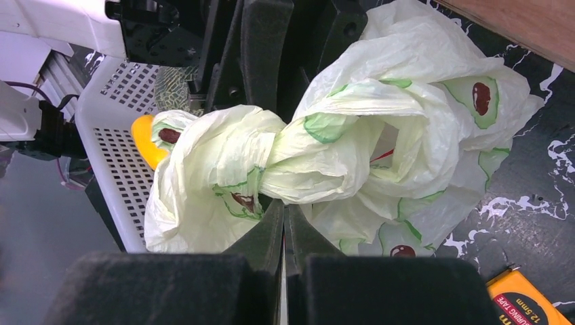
A string stretched from the spot at pixel column 308, row 248 to the spot at pixel column 271, row 42 would measure 3.6 inches.
The estimated depth of the spot at pixel column 271, row 42 from the camera is 5.1 inches.
The camera is separated from the spot at pixel column 163, row 288 by 1.2 inches.
